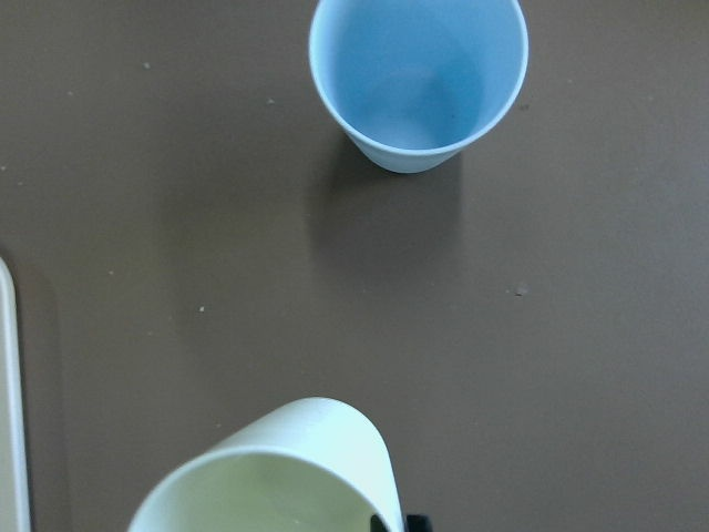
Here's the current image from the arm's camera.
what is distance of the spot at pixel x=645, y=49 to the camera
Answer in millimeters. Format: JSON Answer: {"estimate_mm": 258}
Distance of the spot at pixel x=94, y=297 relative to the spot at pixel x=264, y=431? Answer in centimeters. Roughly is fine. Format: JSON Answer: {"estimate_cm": 13}
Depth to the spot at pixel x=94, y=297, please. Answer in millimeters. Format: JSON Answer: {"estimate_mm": 271}
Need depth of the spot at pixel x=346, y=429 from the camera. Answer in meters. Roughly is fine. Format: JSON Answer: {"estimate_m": 0.22}
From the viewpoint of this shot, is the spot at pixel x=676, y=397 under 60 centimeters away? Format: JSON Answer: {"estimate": true}
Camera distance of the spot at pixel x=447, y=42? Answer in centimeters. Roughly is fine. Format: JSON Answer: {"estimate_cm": 23}
